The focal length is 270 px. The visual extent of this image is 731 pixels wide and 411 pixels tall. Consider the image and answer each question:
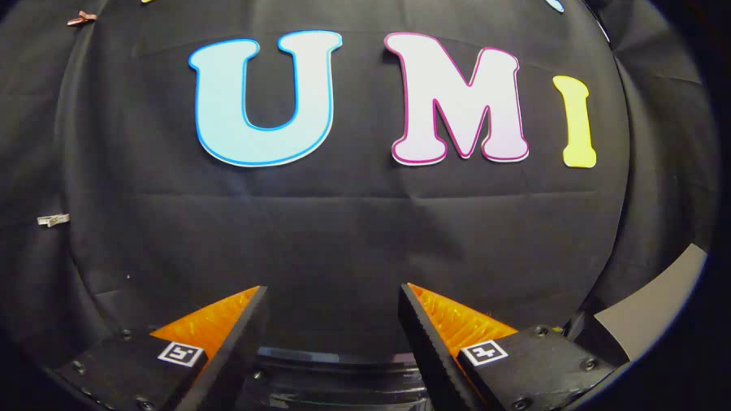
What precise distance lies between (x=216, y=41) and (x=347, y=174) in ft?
1.391

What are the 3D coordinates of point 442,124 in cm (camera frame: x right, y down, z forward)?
(14.9, -17.2, 47.0)

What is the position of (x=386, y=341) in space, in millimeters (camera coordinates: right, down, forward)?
(56, 360, 539)

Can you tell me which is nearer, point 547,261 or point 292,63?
point 292,63

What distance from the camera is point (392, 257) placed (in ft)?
1.644

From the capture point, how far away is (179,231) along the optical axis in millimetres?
439

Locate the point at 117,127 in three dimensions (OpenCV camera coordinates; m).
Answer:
(-0.548, -0.185, 0.371)

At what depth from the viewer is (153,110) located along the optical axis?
0.386 m

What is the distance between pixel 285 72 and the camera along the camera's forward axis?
0.415 metres

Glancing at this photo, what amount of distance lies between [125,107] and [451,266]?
0.822 m

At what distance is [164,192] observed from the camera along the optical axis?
0.420 meters

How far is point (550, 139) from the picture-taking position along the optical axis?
504 millimetres

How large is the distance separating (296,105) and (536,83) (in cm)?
55.3

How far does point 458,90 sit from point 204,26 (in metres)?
0.570

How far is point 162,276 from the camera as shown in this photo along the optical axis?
1.503ft

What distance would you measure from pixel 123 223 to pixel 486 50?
940mm

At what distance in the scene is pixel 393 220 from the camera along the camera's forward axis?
1.605 ft

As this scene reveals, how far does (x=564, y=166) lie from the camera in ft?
1.711

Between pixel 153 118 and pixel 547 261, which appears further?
pixel 547 261

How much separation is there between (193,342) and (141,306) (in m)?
0.712

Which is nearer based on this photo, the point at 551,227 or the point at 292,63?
the point at 292,63
